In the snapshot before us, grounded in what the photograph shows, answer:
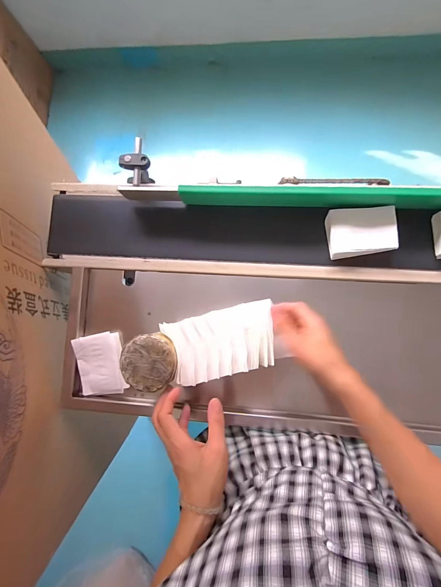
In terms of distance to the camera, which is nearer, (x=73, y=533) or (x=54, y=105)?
(x=73, y=533)

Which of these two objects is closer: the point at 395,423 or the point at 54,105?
the point at 395,423

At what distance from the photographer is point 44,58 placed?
1.488 meters

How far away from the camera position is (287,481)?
328 millimetres

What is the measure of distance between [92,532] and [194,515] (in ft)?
4.312

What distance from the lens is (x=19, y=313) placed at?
0.442 m

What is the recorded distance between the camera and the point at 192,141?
1.827m

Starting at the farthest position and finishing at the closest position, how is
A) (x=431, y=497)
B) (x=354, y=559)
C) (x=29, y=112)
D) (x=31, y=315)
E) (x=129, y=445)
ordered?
(x=129, y=445) > (x=29, y=112) > (x=31, y=315) > (x=431, y=497) > (x=354, y=559)

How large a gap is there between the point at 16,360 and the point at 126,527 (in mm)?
1337

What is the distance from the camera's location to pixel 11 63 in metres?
1.338

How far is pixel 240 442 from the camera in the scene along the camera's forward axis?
47.3 cm

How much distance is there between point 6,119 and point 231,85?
1.426 m

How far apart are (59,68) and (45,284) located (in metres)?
1.604

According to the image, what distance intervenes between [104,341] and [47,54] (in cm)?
177.2

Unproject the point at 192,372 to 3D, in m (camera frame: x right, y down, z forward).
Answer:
(-0.043, 0.119, 0.434)

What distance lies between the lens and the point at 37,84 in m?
1.488

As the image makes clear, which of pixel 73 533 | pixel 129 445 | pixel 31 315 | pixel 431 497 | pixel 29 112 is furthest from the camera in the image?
pixel 129 445

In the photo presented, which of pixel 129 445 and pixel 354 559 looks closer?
pixel 354 559

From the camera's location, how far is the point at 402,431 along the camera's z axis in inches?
13.23

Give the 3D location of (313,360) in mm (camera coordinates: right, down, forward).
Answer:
(121, 87, 374)

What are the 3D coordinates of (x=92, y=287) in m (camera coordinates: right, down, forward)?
(-0.240, -0.012, 0.538)

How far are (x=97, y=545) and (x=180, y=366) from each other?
1.360 m

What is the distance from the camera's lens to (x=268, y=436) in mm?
440
